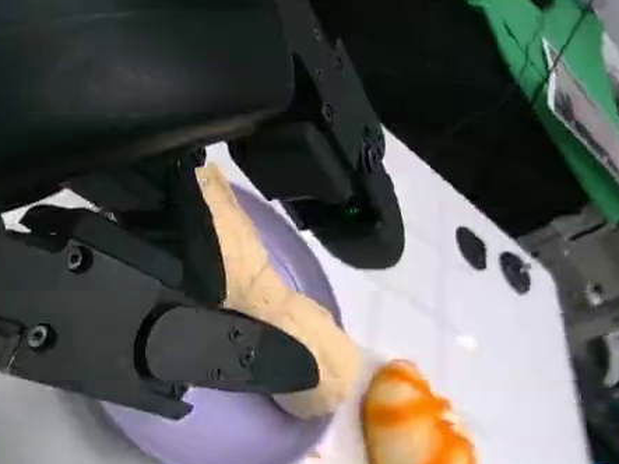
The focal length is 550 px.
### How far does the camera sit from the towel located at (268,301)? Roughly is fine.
approximately 32 cm

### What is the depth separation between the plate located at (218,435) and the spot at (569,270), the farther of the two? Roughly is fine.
approximately 201 cm

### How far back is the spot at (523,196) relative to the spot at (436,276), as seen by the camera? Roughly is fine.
approximately 41 cm

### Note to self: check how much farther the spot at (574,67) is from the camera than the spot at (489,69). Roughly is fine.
approximately 19 cm

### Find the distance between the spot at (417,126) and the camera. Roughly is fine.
approximately 93 cm

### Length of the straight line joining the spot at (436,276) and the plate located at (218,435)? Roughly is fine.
approximately 32 cm

